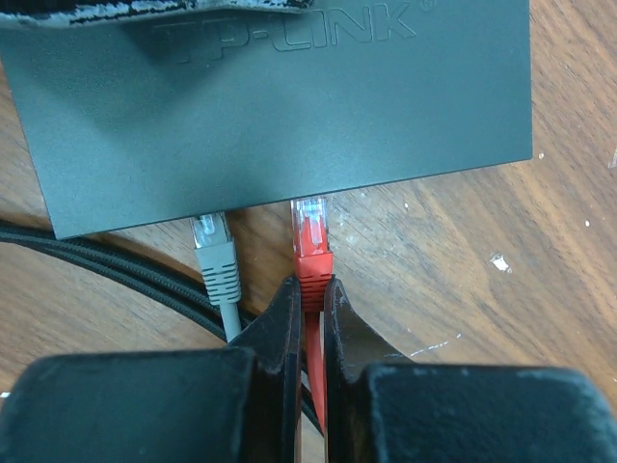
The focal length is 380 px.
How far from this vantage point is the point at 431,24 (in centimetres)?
11.8

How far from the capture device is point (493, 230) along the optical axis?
165 millimetres

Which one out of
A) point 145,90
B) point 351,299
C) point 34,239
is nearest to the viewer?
point 145,90

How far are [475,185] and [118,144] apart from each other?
0.134 metres

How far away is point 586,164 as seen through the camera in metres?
0.167

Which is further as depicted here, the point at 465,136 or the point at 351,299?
the point at 351,299

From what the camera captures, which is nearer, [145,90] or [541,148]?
[145,90]

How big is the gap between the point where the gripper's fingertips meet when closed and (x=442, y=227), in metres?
0.060

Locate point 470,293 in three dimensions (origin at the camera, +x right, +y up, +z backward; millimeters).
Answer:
(69, -25, -169)

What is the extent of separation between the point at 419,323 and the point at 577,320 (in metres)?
0.084

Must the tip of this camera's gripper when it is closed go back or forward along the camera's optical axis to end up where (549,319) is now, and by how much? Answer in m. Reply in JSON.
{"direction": "forward", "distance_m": 0.031}

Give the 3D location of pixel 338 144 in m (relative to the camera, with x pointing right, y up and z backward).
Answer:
(0.007, 0.029, -0.119)

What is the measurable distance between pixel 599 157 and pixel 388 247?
0.105 metres

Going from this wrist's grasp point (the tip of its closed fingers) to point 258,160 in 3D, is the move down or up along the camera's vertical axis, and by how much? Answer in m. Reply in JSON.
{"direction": "up", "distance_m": 0.041}

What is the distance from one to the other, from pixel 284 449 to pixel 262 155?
0.080m

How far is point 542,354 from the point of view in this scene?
184 mm

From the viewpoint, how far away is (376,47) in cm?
11.6

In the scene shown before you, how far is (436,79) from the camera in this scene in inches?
4.77

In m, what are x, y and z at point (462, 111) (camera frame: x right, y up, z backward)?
(0.048, 0.042, -0.125)

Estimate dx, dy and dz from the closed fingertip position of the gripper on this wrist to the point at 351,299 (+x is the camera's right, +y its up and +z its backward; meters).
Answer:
(0.016, -0.008, -0.009)

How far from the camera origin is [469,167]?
129mm

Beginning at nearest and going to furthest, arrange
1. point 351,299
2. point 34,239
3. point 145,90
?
point 145,90 < point 34,239 < point 351,299

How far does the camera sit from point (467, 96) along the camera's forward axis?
0.407ft

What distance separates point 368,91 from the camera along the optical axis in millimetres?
118

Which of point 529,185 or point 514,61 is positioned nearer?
point 514,61

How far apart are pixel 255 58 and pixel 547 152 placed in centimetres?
12.9
